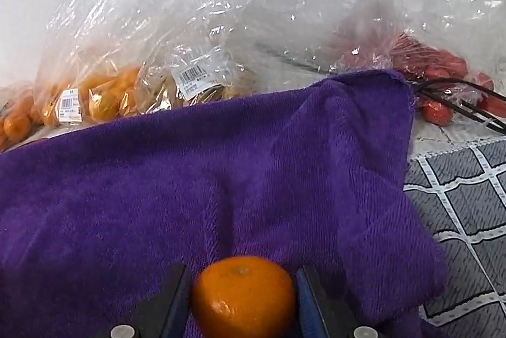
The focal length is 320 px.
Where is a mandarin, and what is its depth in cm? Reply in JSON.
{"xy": [243, 306], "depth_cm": 10.0}
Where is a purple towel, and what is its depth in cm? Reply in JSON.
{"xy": [160, 193], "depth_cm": 20.6}
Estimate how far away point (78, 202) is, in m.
0.218
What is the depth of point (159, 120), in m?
0.222
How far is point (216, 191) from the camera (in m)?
0.193
